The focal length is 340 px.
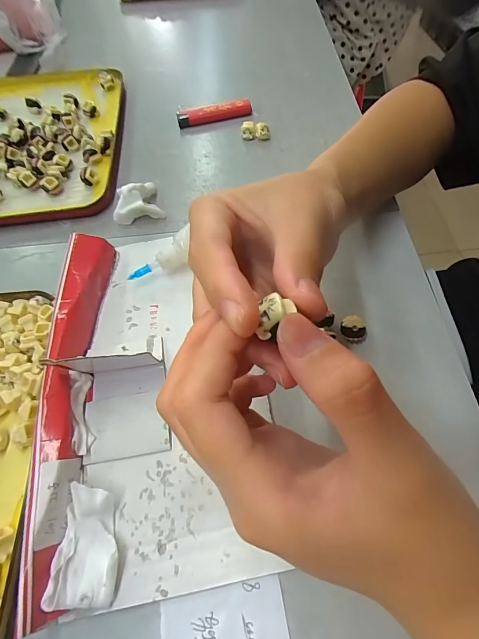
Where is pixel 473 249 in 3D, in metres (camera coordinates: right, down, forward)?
(0.778, -0.234, 1.140)

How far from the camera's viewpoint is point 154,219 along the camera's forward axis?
303 millimetres

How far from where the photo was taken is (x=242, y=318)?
0.098 metres

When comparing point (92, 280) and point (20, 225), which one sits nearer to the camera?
point (92, 280)

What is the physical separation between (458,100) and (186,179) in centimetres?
23.3

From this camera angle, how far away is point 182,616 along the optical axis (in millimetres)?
167

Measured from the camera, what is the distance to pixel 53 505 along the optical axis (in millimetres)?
177

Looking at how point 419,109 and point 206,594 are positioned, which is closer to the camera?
point 206,594

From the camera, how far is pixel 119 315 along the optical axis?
0.255 meters

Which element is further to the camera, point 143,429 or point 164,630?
point 143,429

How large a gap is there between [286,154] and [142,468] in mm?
300

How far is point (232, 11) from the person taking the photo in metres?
0.540

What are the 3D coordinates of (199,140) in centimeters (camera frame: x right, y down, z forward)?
(-4.1, -18.7, 35.7)

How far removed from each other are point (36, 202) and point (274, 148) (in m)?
0.231

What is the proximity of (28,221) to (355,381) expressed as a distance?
12.68 inches

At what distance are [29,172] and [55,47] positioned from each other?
23.5 cm

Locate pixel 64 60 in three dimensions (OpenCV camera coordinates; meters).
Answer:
(-0.228, -0.338, 0.447)

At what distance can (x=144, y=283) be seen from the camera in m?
0.267

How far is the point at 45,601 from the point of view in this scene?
16.0cm

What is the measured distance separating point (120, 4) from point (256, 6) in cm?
21.7

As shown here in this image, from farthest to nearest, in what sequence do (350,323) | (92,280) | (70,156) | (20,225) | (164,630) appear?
(70,156)
(20,225)
(92,280)
(350,323)
(164,630)

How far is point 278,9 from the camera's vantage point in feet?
1.997

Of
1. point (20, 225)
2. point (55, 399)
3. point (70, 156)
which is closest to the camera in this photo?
point (55, 399)
